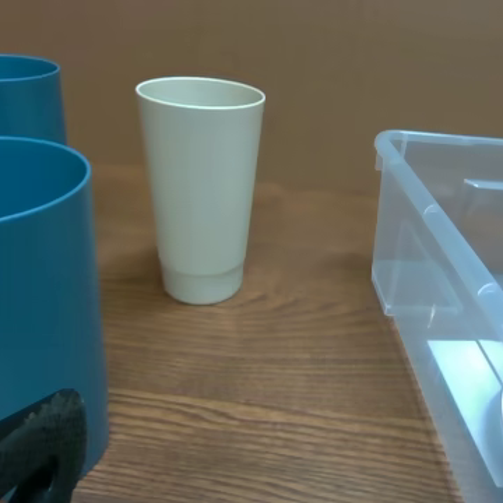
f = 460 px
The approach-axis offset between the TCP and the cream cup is 23.1 cm.
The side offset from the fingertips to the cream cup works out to 7.7 cm left.
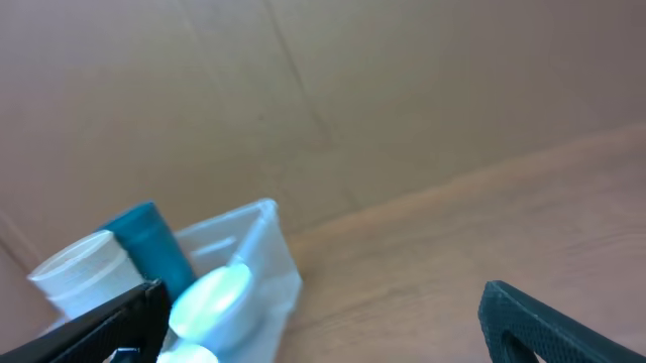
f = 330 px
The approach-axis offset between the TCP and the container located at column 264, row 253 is 26.6 cm.
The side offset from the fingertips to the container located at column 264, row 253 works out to 7.1 cm left.
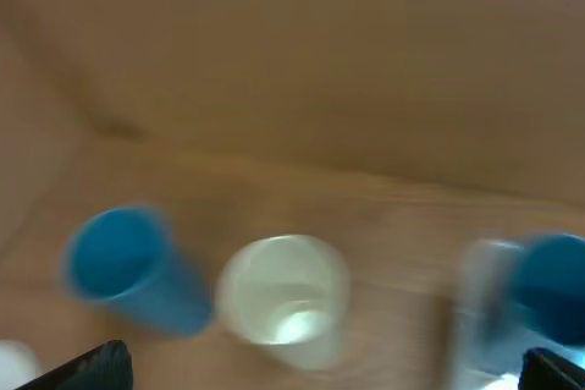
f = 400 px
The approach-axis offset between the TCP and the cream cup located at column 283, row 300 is 28.4 cm.
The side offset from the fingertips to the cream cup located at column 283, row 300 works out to 5.0 cm left.
